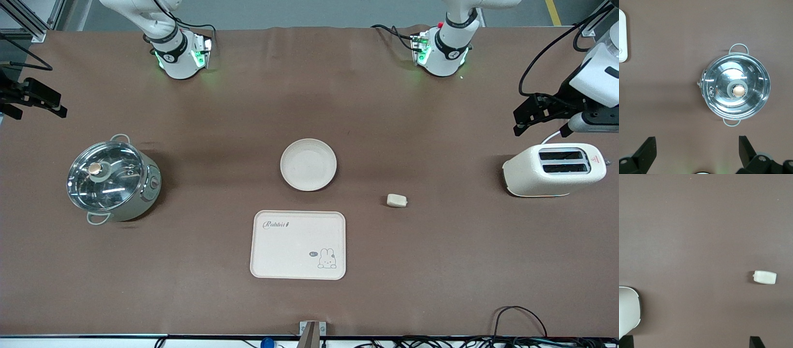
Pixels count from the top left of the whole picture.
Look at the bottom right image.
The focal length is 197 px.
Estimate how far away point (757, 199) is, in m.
0.604
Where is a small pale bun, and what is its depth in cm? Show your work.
Position in the image: (765, 278)
Edge pixels: (751, 276), (776, 279)
Span in the image = sqrt((776 - 751)**2 + (279 - 276)**2) = 25 px
True span ~ 7.0 cm
Depth = focal length * true span / span in the image = 197 * 7.0 / 25 = 55.2 cm
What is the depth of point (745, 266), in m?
0.615
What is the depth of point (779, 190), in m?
0.602
